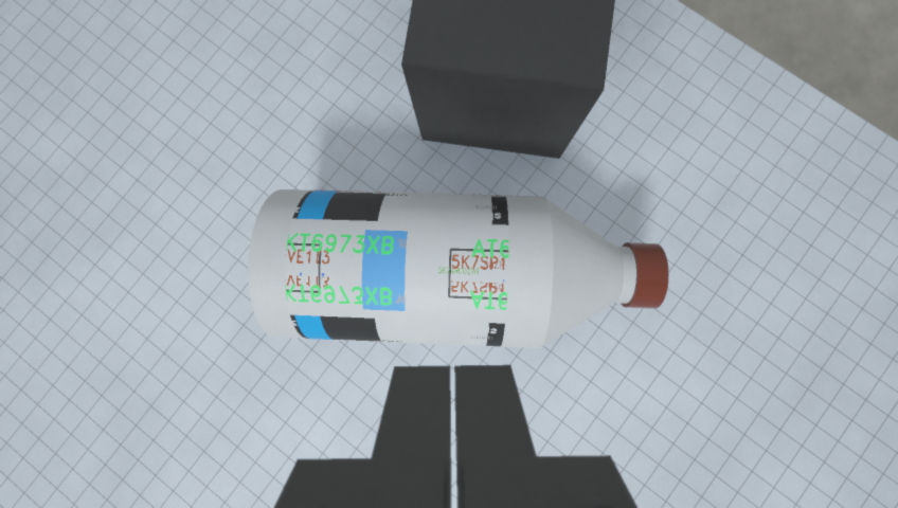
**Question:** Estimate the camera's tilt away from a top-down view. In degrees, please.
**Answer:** 7 deg.

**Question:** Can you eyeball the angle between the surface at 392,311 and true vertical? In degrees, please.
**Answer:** 54 deg.

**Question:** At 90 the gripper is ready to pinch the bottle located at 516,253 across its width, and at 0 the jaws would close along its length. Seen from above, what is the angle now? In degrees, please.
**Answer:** 3 deg.

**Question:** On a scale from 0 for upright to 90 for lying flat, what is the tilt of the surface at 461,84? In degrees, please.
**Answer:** 0 deg.

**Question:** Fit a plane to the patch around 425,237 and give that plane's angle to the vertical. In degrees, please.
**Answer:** 75 deg.

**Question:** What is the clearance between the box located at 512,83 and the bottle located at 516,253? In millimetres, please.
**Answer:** 33 mm.

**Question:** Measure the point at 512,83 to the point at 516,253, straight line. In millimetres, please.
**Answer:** 66 mm.

